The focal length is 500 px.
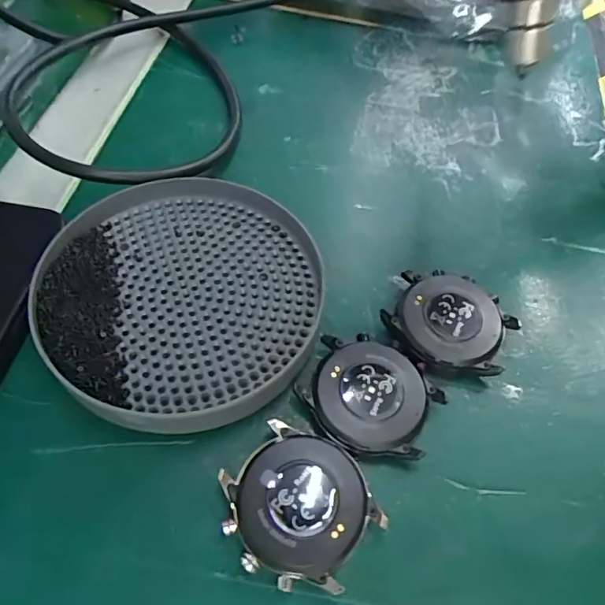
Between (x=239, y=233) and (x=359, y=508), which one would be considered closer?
(x=359, y=508)

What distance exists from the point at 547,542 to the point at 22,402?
0.645ft

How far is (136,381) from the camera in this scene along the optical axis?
0.616ft

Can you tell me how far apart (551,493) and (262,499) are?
0.347ft

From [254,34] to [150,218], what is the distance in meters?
0.183

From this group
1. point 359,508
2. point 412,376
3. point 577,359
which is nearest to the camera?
point 359,508

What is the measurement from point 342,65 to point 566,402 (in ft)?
0.785

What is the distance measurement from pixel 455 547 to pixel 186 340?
12.3cm

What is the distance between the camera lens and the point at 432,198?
0.261 m

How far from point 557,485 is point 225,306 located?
0.144 m

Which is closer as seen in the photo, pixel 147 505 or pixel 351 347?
pixel 147 505

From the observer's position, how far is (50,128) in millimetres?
267

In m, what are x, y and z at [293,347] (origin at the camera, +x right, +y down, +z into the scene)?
(-0.004, 0.018, 0.200)

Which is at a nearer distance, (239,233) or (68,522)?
(68,522)

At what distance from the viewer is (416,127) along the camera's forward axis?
29.1 cm

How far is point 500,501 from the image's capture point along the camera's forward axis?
0.179 metres

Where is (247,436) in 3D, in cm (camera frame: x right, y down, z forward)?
(-2.0, 5.0, 18.7)

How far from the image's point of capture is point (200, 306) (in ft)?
0.682

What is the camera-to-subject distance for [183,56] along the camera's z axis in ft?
1.042

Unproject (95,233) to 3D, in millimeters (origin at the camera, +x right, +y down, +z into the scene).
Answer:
(-92, -31, 223)

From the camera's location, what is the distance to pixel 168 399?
18.5cm

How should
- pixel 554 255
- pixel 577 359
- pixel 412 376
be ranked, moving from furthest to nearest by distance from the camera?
pixel 554 255, pixel 577 359, pixel 412 376

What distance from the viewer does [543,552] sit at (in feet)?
0.566
